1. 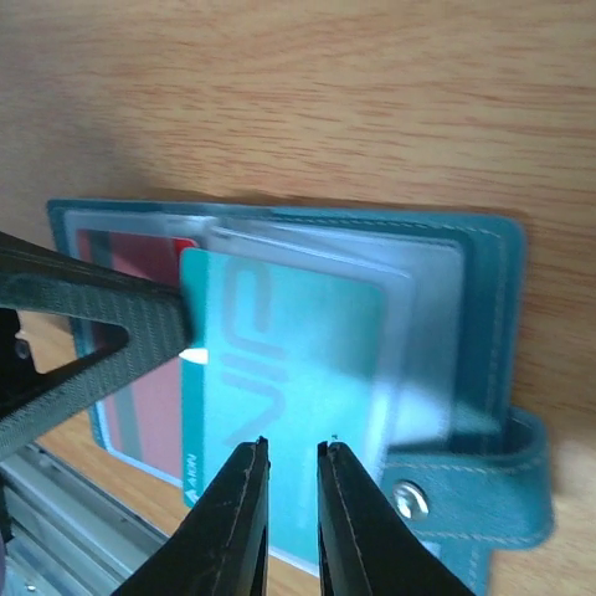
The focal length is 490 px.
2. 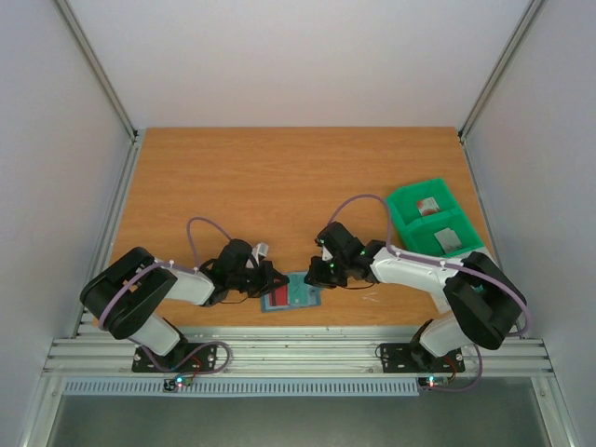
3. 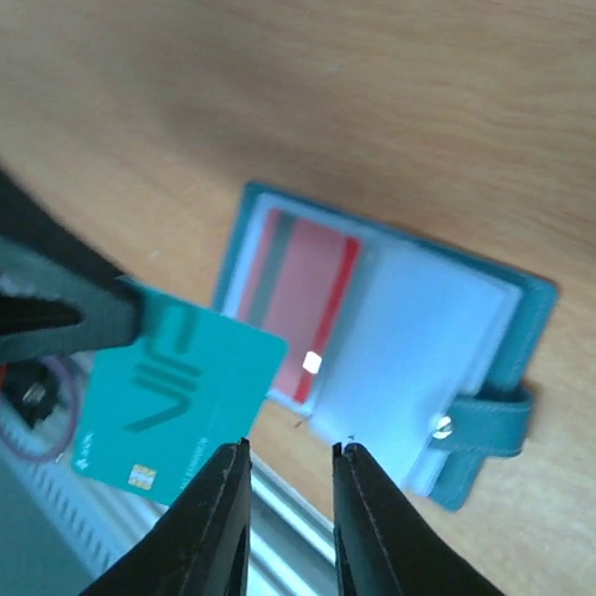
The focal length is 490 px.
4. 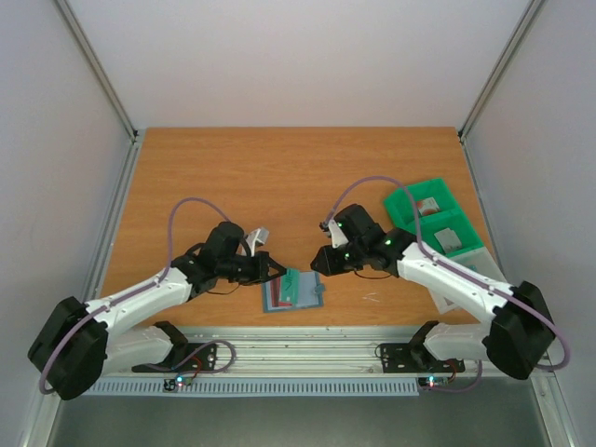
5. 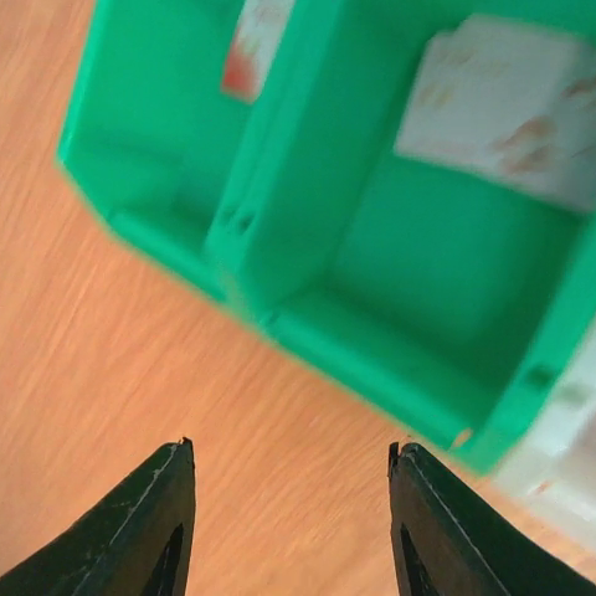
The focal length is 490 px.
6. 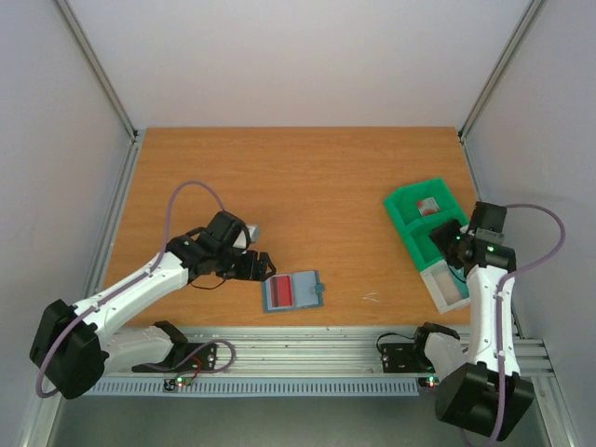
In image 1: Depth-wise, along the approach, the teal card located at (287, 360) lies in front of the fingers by 0.030 meters.
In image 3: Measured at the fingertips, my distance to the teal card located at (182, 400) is 0.067 meters.
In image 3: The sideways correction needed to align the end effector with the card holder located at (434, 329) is 0.057 meters right.
